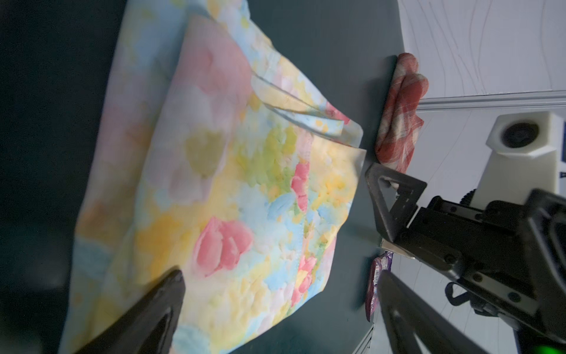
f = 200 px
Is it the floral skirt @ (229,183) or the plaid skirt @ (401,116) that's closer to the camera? The floral skirt
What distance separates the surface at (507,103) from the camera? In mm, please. ~554 mm
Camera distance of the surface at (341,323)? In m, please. ~0.370 m
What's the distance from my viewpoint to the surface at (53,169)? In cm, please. ~7.7 cm
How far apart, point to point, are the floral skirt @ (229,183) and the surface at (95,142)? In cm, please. ~5.9 cm
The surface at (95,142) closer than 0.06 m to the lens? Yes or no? No
